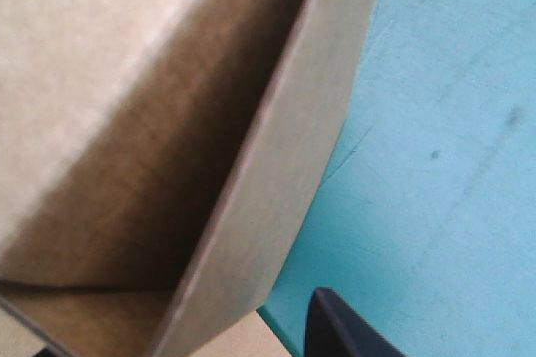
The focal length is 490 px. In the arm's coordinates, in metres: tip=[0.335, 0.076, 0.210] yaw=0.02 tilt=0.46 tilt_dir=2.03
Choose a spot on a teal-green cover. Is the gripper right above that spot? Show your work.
Teal-green cover: pixel (436, 124)
Where the gripper would land: (269, 270)
Gap right in the picture: about 0.078 m
Gap up in the picture: about 0.072 m
Picture right, in the arm's axes = (cos(yaw), sin(yaw)) = (cos(0.02), sin(0.02)) = (1.000, 0.020)
Picture up, in the arm's axes = (-sin(yaw), cos(yaw)) = (-0.020, 1.000)
Move = gap right * picture right + gap up * picture up = 0.078 * (1.000, 0.020) + 0.072 * (-0.020, 1.000) = (0.077, 0.074) m
New position = tip + move = (0.335, 0.076) + (0.077, 0.074) = (0.412, 0.150) m
Length of the move = sqrt(0.077^2 + 0.074^2) = 0.107 m
Lined up (within 0.02 m)? 0.107 >= 0.02, so no
